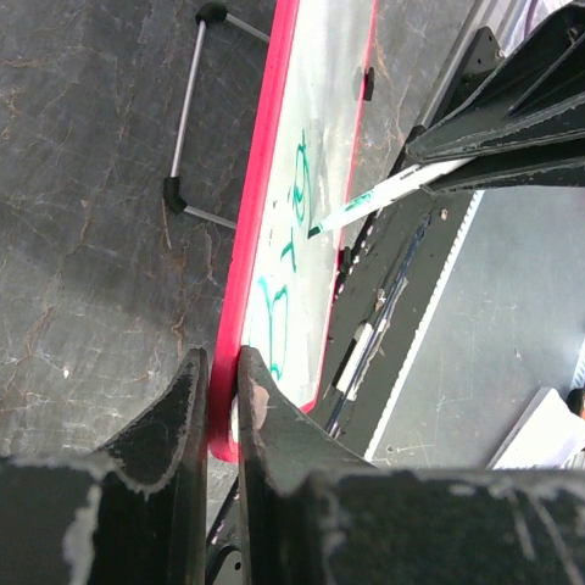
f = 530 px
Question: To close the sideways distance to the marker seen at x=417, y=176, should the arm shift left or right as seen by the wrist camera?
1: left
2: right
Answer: 2

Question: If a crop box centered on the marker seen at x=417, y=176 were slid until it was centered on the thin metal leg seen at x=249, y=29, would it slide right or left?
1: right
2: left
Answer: 2

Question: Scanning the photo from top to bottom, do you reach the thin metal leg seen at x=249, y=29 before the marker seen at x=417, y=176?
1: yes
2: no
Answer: 1

